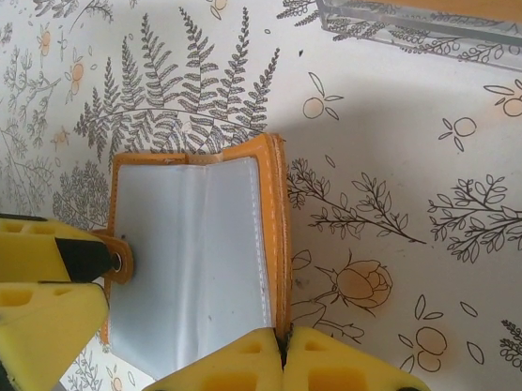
Is the gripper pointing at the small orange bifold card holder at column 203, row 218 tightly enough, meaning within 20mm? Answer yes or no.
No
How far is the small orange bifold card holder at column 203, row 218 beyond where the jaws currently end, along the gripper axis? [millimeters] Number only.
53
